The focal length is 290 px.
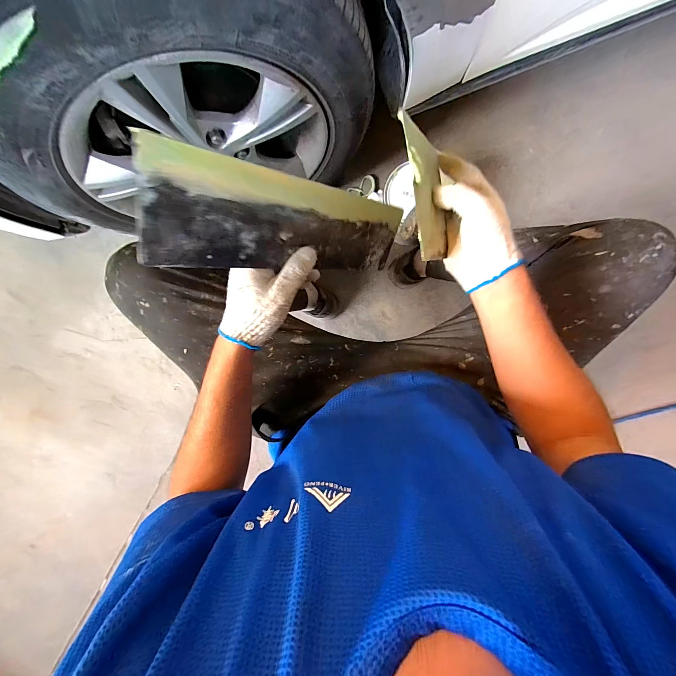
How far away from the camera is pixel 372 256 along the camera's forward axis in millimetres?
412

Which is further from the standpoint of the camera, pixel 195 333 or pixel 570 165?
pixel 570 165

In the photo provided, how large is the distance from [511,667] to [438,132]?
1021mm

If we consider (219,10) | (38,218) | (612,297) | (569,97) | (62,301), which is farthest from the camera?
(62,301)

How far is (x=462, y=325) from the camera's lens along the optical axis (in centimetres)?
45.9

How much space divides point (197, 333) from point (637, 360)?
1.173 meters

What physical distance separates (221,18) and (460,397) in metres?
0.500

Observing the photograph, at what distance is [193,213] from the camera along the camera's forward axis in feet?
0.752

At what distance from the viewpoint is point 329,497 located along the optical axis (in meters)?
0.221

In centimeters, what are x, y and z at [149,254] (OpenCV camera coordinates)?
(-14.4, -6.3, 22.3)

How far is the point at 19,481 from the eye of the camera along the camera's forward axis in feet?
3.694

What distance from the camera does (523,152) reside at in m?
0.801

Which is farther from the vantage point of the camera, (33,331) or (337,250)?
(33,331)

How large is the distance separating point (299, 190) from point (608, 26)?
29.19 inches

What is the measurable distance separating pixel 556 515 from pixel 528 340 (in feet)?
0.590

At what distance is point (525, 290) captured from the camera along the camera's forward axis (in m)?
0.309

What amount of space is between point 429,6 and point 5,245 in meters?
1.260

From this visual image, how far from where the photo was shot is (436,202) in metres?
0.330

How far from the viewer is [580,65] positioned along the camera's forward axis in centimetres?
75.6

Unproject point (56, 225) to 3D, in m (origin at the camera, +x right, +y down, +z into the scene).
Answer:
(-0.612, -0.246, 0.638)

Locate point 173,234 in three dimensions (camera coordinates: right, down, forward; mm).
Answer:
(-127, -80, 227)

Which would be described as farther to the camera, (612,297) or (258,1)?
(612,297)

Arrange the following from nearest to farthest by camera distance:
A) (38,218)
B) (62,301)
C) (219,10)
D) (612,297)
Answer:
(219,10)
(612,297)
(38,218)
(62,301)
